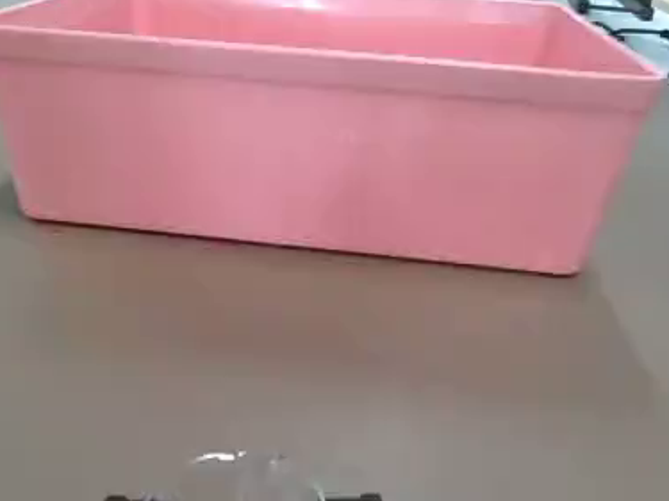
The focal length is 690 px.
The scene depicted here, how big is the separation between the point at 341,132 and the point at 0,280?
0.567 feet

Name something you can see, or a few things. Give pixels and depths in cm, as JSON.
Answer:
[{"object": "pink waste liquid container", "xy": [309, 120], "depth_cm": 32.6}]

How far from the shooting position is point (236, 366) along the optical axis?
0.877 ft

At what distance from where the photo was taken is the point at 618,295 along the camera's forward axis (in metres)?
0.349

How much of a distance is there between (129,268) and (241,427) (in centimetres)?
12.8

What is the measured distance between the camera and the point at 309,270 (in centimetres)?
34.5

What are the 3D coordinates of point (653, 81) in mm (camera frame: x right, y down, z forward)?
(134, -70, 306)

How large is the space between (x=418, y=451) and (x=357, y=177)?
0.490ft

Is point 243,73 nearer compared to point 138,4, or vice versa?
point 243,73

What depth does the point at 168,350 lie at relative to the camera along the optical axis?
27.3 cm

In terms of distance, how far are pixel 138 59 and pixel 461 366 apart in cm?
19.7

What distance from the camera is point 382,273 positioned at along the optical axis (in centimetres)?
34.7

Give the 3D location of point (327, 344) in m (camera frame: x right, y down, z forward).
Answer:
(-0.003, 0.040, 0.287)

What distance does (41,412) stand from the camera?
0.764 ft

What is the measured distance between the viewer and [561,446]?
0.243 meters

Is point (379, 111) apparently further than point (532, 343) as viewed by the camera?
Yes

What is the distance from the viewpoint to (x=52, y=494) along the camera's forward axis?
0.200m

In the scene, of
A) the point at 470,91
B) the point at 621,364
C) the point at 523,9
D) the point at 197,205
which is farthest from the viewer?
the point at 523,9
